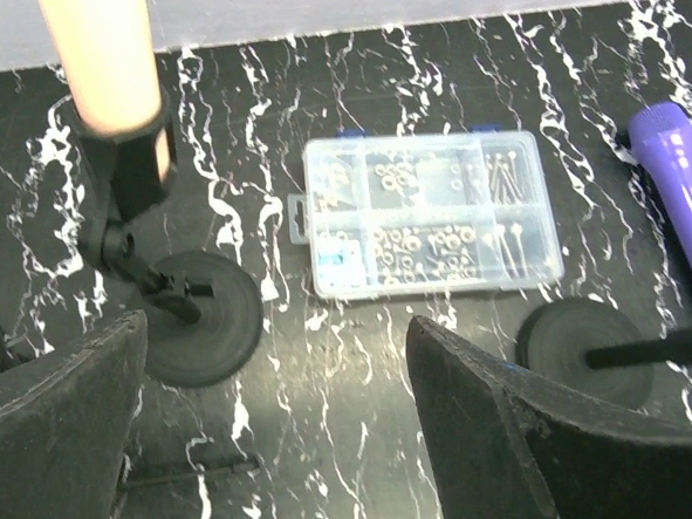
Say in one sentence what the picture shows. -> The picture shows a gripper's view of a black, white-veined surface with a clear case of small hardware, black stands with round bases, and peach and purple objects.
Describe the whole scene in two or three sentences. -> A clear plastic case with compartments of small hardware, such as screws and nuts, sits on a black surface with white marble-like veins. To its left, a peach-coloured cylindrical object is held in a black clip on a round-based stand, and a purple object and another round black base are on the right. Two dark gripper fingers reach in from the bottom of the view.
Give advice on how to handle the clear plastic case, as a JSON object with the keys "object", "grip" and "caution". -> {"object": "clear plastic case", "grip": "hold it firmly by opposite sides and keep it level", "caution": "keep the lid closed so the small parts do not spill or mix"}
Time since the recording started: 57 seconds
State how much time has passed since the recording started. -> 57 seconds
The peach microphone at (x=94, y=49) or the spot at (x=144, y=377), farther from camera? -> spot at (x=144, y=377)
